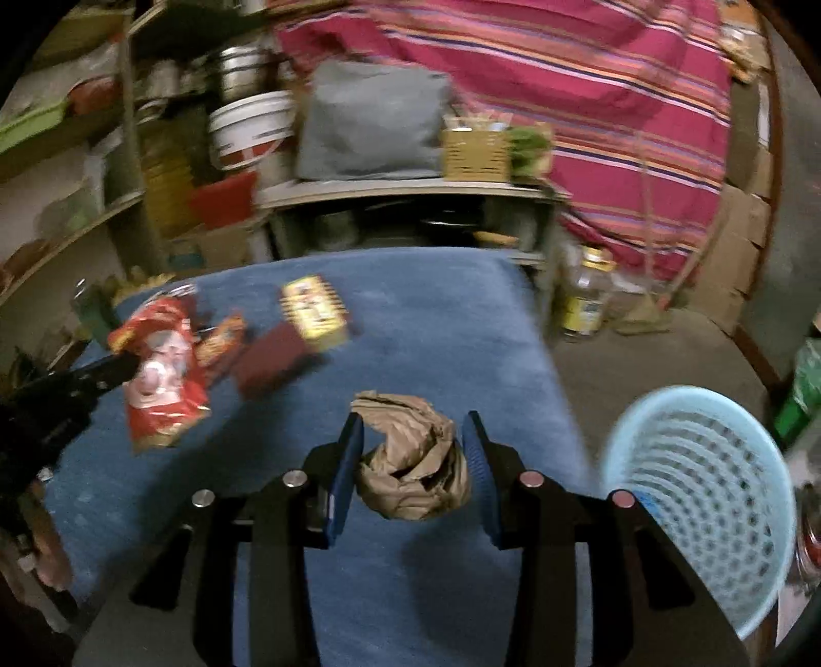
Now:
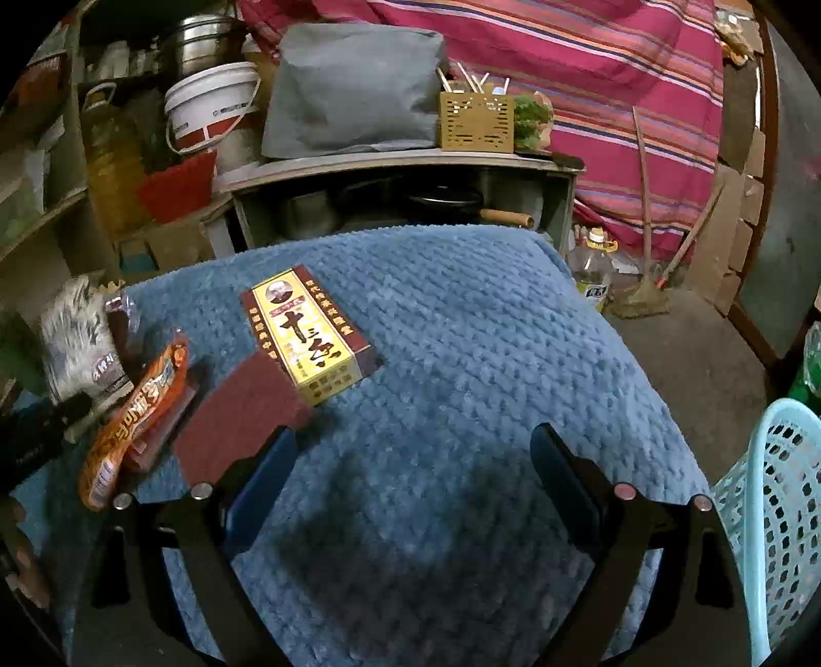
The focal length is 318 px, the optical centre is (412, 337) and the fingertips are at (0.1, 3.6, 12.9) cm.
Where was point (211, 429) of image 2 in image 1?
[252, 362]
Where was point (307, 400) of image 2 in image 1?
[310, 347]
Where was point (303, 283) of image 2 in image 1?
[319, 284]
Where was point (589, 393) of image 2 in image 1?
[483, 356]
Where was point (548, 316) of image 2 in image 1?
[477, 310]
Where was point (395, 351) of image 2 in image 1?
[369, 326]
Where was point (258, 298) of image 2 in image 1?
[289, 292]
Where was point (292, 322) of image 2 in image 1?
[309, 306]
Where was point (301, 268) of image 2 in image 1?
[319, 274]
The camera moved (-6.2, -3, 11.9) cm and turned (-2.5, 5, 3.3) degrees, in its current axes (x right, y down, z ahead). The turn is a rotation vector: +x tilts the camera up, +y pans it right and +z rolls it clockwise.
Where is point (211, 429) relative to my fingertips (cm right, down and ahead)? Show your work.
In image 1: (252, 362)
Lens distortion: too large to triangulate
Depth by eye ~ 13.6 cm
Right of the camera ~ -10.4 cm
Down from the camera ~ 4.8 cm
Offset = (right, down, depth) - fingertips = (-10.4, 4.8, 13.6) - (0.1, 3.6, 12.9) = (-10.5, 1.2, 0.7) cm
Between the fingers? no
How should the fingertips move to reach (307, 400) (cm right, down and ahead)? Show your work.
In image 1: (310, 347)
Lens distortion: small
With the camera's turn undone = (310, 347) rotated by (2.5, -5, -3.3) degrees = (279, 340)
Shift in y = 340 - 400 = -60 px
Pixels from centre = 340 - 337 = 3 px
Depth = (focal length * move down - pixels from centre * move ahead) / shift = (318 * (-3) - 3 * 11.9) / (-60) = (-954 - 35.7) / (-60) = -989.7 / (-60) = 16.5 cm
Right of the camera ~ -5.7 cm
Down from the camera ~ 3.5 cm
Offset = (right, down, depth) - fingertips = (-5.7, 3.5, 16.5) - (0.1, 3.6, 12.9) = (-5.8, -0.1, 3.6) cm
Between the fingers? no
